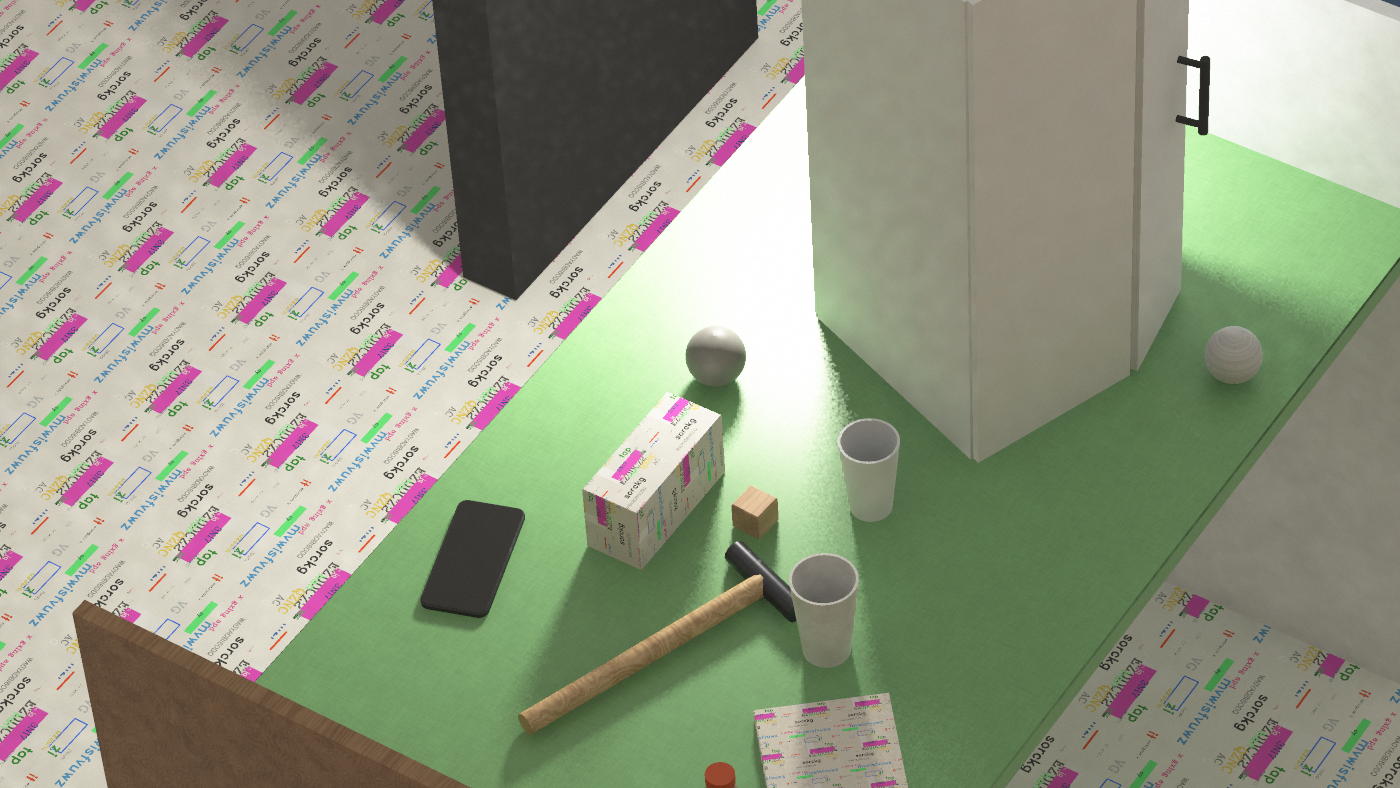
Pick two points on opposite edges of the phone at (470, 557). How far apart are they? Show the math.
Actual span ≈ 7.5 cm
Edges: (441, 546), (504, 571)
Span in the image = sqrt((504 - 441)^2 + (571 - 546)^2) = 68 px
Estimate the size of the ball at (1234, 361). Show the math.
Actual span ≈ 6.2 cm
Edges: (1234, 326), (1234, 383)
Span in the image = 383 - 326 = 57 px
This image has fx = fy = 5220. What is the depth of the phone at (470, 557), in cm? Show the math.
Depth = focal length * actual span / span in the image = 5220 * 7.5 / 68 = 575.7 cm
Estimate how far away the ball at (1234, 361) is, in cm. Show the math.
Depth = focal length * actual span / span in the image = 5220 * 6.2 / 57 = 567.8 cm
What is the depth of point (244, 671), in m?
6.518
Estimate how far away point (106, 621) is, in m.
5.089
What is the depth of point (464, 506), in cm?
560.2
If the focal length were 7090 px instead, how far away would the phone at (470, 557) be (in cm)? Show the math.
Depth = focal length * actual span / span in the image = 7090 * 7.5 / 68 = 782.0 cm
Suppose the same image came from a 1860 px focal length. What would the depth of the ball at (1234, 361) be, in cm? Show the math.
Depth = focal length * actual span / span in the image = 1860 * 6.2 / 57 = 202.3 cm
